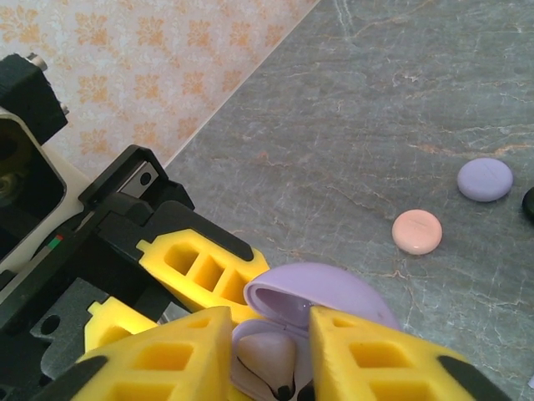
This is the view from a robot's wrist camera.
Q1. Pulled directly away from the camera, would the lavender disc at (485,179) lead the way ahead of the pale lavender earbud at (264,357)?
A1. yes

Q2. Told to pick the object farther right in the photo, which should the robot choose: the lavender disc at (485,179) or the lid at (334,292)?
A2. the lavender disc

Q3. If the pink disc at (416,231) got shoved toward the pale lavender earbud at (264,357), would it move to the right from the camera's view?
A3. no

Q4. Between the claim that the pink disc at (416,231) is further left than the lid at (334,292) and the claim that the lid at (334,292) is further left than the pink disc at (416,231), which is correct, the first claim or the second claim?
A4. the second claim

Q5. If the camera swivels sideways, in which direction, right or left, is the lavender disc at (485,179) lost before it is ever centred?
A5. left

